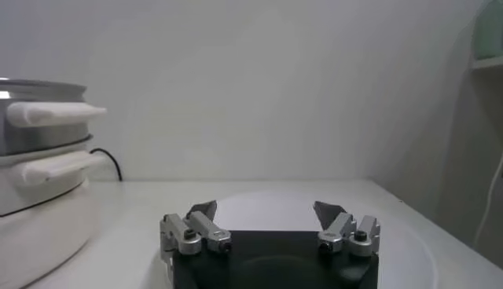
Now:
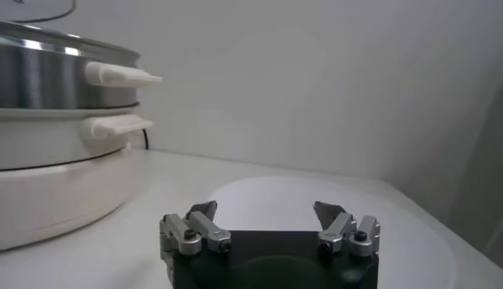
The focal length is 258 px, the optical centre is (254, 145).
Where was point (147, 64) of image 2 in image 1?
[109, 93]
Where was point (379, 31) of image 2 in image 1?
[338, 31]
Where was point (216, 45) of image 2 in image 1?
[178, 66]
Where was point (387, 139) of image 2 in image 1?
[364, 137]
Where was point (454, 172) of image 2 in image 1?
[436, 162]
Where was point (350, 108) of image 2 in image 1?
[321, 112]
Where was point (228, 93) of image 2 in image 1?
[196, 112]
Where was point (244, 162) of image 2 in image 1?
[222, 181]
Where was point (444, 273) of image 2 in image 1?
[424, 280]
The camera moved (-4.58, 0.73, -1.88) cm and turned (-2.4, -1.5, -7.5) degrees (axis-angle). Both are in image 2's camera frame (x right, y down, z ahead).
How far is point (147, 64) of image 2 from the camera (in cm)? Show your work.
Same point in image 1: (109, 93)
Lens distortion: small
Corrected for the turn = (109, 93) rotated by (2.4, 1.5, 7.5) degrees = (125, 64)
Parallax in x = 125 - 147 = -22 px
Pixels from centre = 125 - 254 = -129 px
Depth = (focal length * move right - pixels from centre * move ahead) / parallax = (258 * (-4.58) - (-129) * (-1.88)) / (-22) = (-1181.64 - 242.52) / (-22) = -1424.16 / (-22) = 64.7 cm
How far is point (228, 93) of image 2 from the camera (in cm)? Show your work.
Same point in image 1: (196, 112)
Lens distortion: small
Corrected for the turn = (196, 112) rotated by (2.4, 1.5, 7.5) degrees = (208, 94)
Parallax in x = 208 - 228 = -20 px
Pixels from centre = 208 - 254 = -46 px
Depth = (focal length * move right - pixels from centre * move ahead) / parallax = (258 * (-4.58) - (-46) * (-1.88)) / (-20) = (-1181.64 - 86.48) / (-20) = -1268.12 / (-20) = 63.4 cm
